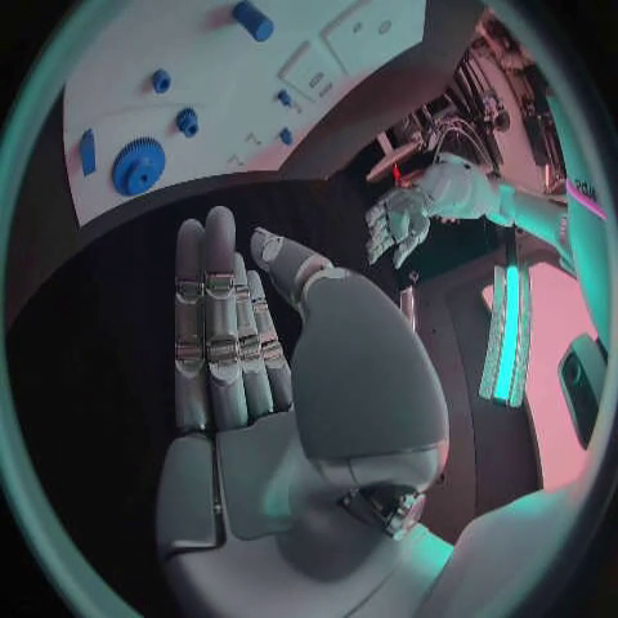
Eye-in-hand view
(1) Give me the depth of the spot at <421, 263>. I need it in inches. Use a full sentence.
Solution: Seen from the camera, the spot at <421, 263> lies at a depth of 86.0 in.
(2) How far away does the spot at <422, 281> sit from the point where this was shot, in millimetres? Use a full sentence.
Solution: The spot at <422, 281> sits 2228 mm from the camera.
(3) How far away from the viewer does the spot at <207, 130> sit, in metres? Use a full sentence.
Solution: From the lens, the spot at <207, 130> is about 0.147 m away.
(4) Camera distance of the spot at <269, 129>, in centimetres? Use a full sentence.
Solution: From the lens, the spot at <269, 129> is about 22.1 cm away.
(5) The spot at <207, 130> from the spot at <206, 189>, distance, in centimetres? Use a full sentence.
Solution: The spot at <207, 130> and the spot at <206, 189> sit about 11.9 cm from each other.
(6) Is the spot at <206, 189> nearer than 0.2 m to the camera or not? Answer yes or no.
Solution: No.
